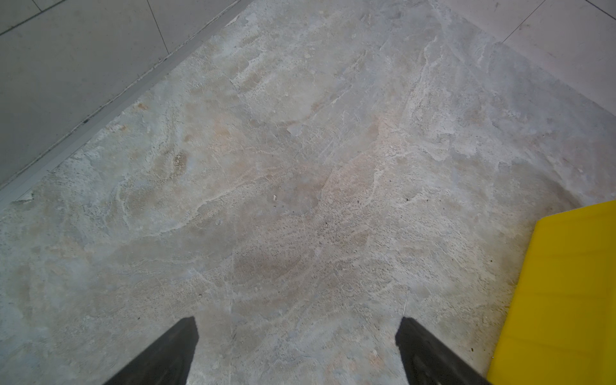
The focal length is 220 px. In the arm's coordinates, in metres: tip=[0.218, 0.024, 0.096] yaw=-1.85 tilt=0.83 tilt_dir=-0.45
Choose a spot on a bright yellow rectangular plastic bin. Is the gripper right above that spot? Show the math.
Bright yellow rectangular plastic bin: at (557, 341)
Going straight down, the gripper lands at: (280, 303)
Error right in the image: about 0.200 m
Error up in the image: about -0.024 m
Image right, in the arm's axes = (cos(yaw), sin(yaw)) = (cos(-1.85), sin(-1.85)) = (-0.276, -0.961)
Image up, in the arm's axes = (-sin(yaw), cos(yaw)) = (0.961, -0.276)
Move = error right * image right + error up * image up = 0.200 * (-0.276, -0.961) + (-0.024) * (0.961, -0.276) = (-0.078, -0.186) m
Target = tip + move = (0.218, 0.024) + (-0.078, -0.186) = (0.140, -0.162) m
Length of the move = sqrt((-0.078)^2 + (-0.186)^2) = 0.202 m
Lined up (within 0.02 m)? 0.202 >= 0.02, so no
